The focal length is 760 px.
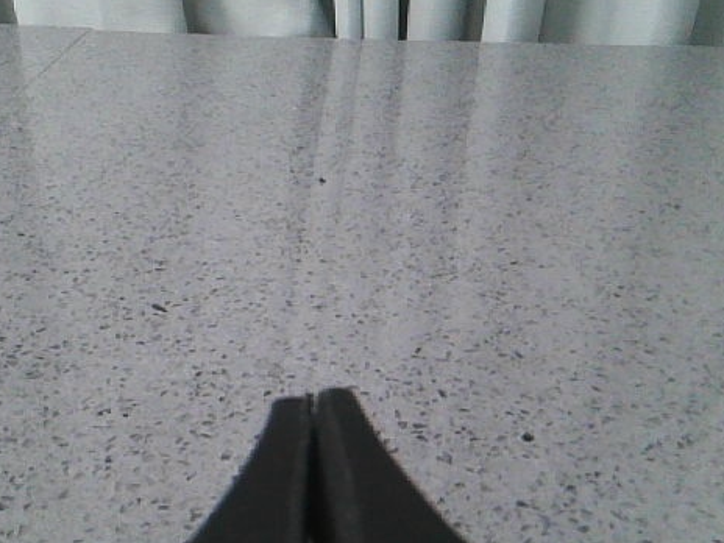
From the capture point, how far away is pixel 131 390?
22.3 cm

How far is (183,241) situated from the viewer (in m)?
0.297

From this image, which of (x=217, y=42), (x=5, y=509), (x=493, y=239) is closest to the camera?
(x=5, y=509)

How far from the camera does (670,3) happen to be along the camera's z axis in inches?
22.79

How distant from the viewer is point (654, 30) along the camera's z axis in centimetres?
59.0

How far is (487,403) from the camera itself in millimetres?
228

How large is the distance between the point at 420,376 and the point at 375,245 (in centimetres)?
8.0

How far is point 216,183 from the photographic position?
0.343 m

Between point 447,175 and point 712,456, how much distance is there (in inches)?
7.20

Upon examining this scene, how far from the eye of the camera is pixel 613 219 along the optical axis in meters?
0.332

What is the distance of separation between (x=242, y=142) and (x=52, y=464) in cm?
22.0

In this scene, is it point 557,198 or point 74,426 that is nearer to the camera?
point 74,426

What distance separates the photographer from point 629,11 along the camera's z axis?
1.944 feet

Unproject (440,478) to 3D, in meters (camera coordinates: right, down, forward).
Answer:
(0.020, 0.053, 0.202)

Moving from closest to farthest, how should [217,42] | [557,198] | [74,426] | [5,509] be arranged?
[5,509], [74,426], [557,198], [217,42]

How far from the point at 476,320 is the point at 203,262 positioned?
103 mm

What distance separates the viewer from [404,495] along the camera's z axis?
0.279 ft

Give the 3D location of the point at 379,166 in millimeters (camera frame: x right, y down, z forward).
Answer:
(9, -51, 367)

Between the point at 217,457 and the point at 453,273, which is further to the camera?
the point at 453,273

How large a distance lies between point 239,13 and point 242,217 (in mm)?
335

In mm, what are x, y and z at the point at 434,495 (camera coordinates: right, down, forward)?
(18, 56, 197)

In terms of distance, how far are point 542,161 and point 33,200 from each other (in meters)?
0.238

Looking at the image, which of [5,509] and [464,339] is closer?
[5,509]
